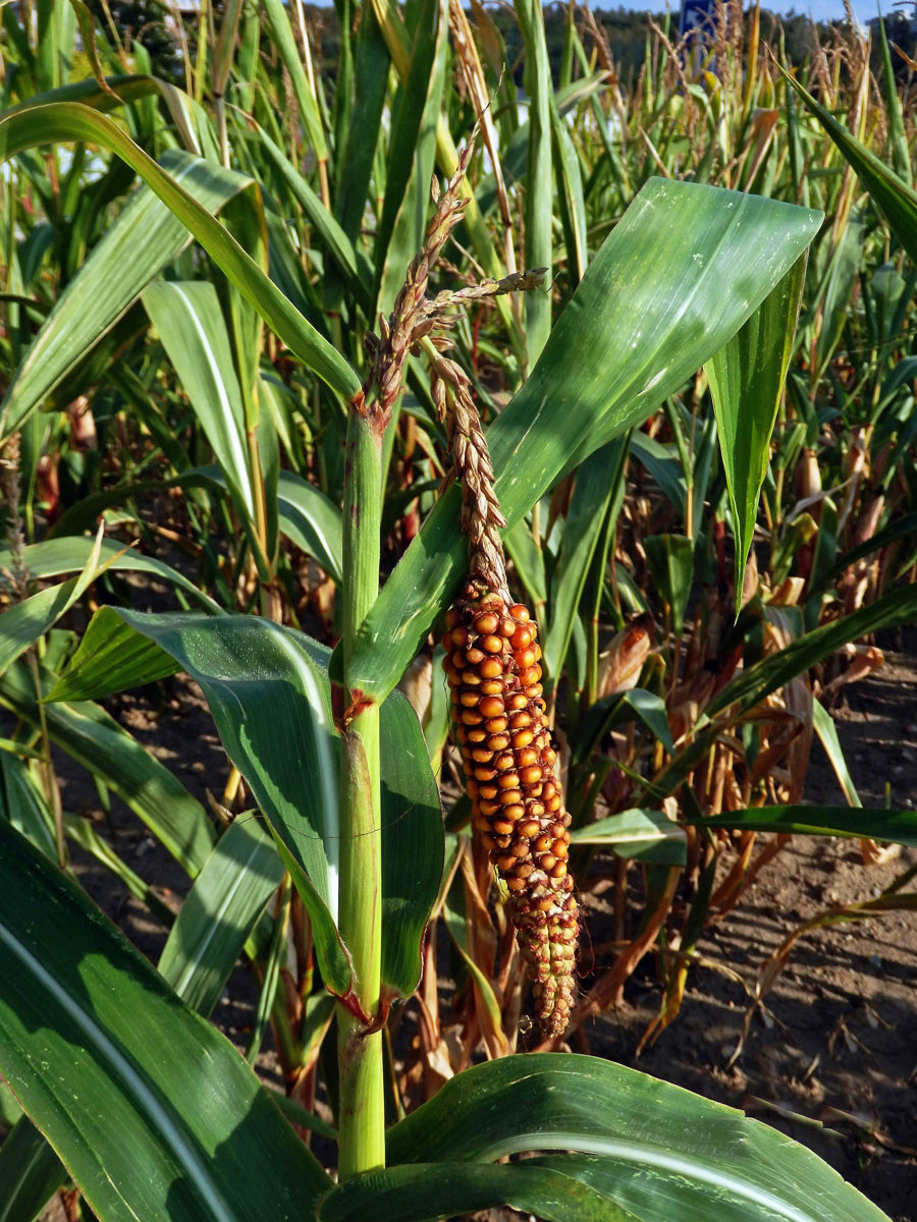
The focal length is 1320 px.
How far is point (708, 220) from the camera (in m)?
0.473
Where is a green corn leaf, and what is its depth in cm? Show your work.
Pixel: (599, 377)
Endpoints: (349, 673), (753, 197)
Size in pixels = sqrt((753 - 349)^2 + (673 - 197)^2) = 624 px
Physical size ≈ 21.5 cm
Distance = focal length * physical size / size in pixels = 1320 * 21.5 / 624 = 45.5 cm
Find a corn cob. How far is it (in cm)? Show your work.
Pixel: (493, 641)
Endpoints: (469, 146), (554, 1032)
Size in pixels = sqrt((554 - 469)^2 + (1032 - 146)^2) = 890 px
Physical size ≈ 29.3 cm
Distance = focal length * physical size / size in pixels = 1320 * 29.3 / 890 = 43.5 cm
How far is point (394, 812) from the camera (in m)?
0.549
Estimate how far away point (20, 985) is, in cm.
49.6
